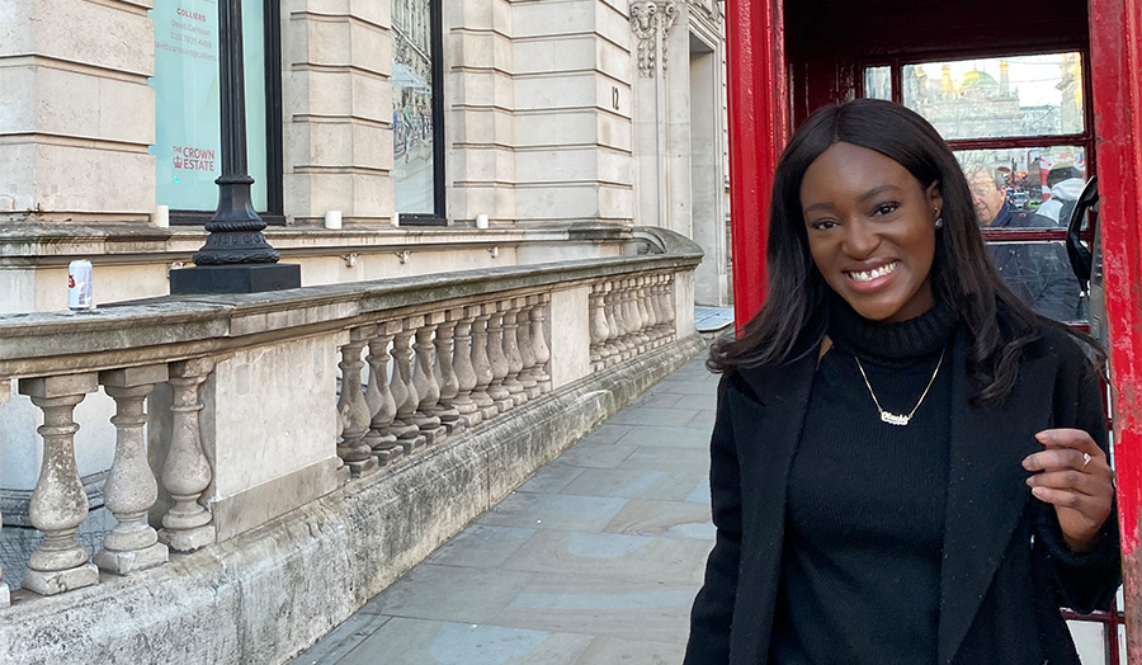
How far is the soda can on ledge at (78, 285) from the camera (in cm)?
365.8
